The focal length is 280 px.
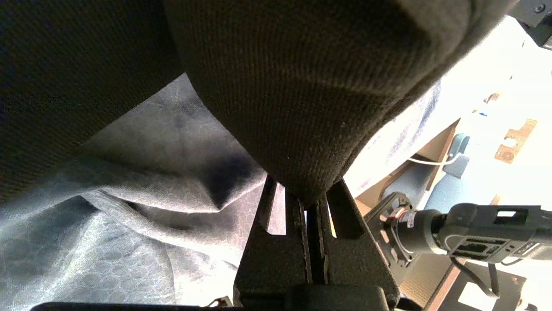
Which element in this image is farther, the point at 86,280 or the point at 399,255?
the point at 399,255

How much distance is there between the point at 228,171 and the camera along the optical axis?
0.147 meters

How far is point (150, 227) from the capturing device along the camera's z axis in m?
0.118

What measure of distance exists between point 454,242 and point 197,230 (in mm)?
467

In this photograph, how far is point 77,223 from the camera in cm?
10.4

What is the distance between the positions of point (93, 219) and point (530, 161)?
5.783ft

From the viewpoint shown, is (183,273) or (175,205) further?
(183,273)

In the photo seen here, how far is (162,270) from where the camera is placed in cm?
14.6

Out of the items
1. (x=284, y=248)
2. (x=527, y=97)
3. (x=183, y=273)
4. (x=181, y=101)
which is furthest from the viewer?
(x=527, y=97)

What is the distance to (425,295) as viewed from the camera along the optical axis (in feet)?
2.679

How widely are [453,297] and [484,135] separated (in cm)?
74.6

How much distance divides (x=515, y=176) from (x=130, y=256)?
1.755 metres

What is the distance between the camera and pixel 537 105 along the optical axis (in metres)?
1.229

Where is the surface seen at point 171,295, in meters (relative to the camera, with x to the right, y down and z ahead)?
(-0.060, 0.077, 0.158)

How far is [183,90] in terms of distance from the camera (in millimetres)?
117

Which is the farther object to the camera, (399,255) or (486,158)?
(486,158)

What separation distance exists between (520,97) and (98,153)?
1625mm

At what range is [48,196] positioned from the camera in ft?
0.300

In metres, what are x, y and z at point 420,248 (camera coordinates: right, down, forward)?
(0.257, 0.161, 0.502)

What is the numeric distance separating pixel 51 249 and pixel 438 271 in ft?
3.256

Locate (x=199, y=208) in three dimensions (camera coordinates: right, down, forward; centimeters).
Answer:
(-3.7, 2.3, 13.3)

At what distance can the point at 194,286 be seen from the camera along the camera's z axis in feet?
0.604

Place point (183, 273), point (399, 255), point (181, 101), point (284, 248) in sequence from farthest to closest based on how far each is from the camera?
point (399, 255) > point (183, 273) > point (181, 101) > point (284, 248)
